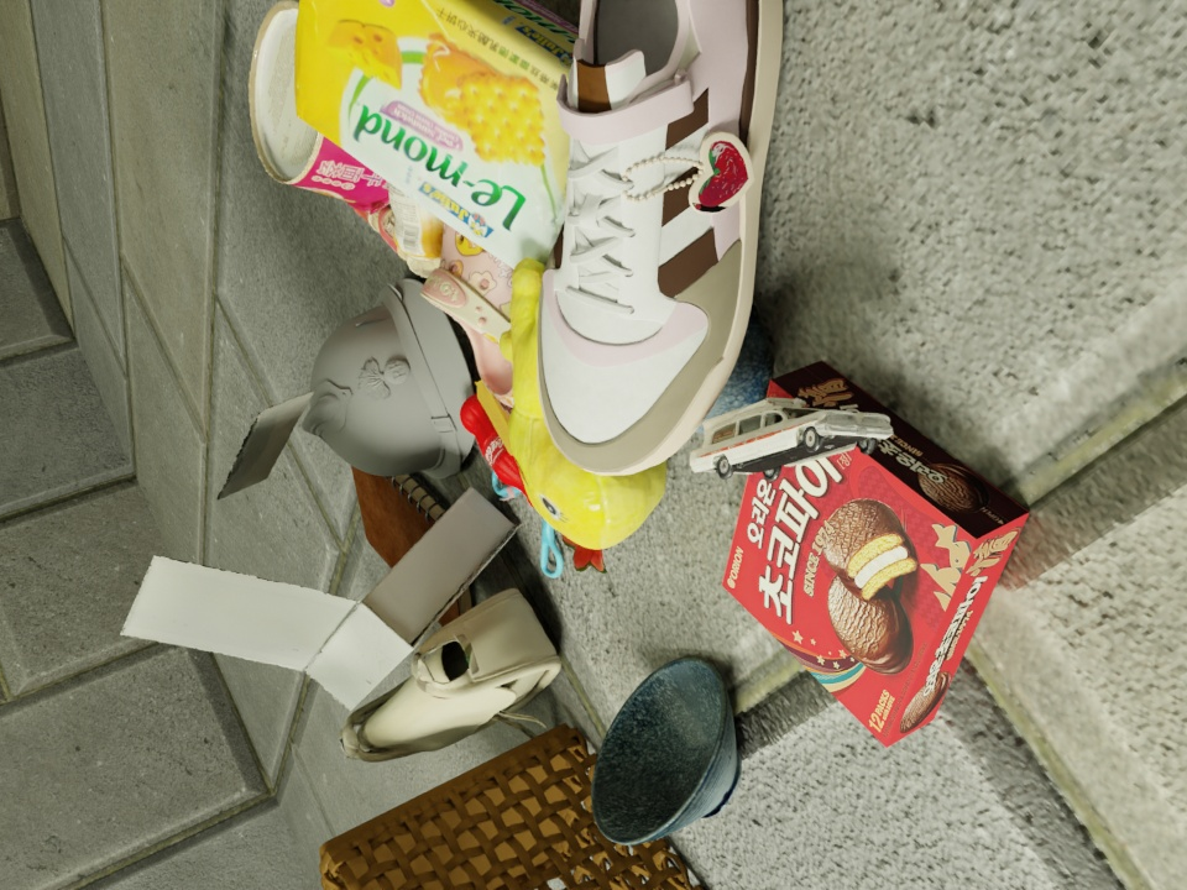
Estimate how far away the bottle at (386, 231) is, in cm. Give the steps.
Endpoints: (356, 205), (424, 278)
Actual span ≈ 8.3 cm
Span in the image = √((424 − 356)² + (278 − 205)²) = 100 px
Focal length ≈ 1130 px
Distance = focal length × actual span / span in the image = 1130 × 8.3 / 100 = 93.8 cm
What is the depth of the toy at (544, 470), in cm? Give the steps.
Endpoints: (514, 270), (657, 506)
Actual span ≈ 17.6 cm
Span in the image = √((657 − 514)² + (506 − 270)²) = 276 px
Distance = focal length × actual span / span in the image = 1130 × 17.6 / 276 = 72.1 cm
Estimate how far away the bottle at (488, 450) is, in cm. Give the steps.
Endpoints: (465, 400), (523, 495)
Actual span ≈ 8.8 cm
Span in the image = √((523 − 465)² + (495 − 400)²) = 111 px
Distance = focal length × actual span / span in the image = 1130 × 8.8 / 111 = 89.6 cm
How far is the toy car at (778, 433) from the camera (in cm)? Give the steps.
Endpoints: (692, 471), (888, 416)
Actual span ≈ 9.9 cm
Span in the image = √((888 − 692)² + (471 − 416)²) = 204 px
Distance = focal length × actual span / span in the image = 1130 × 9.9 / 204 = 54.8 cm
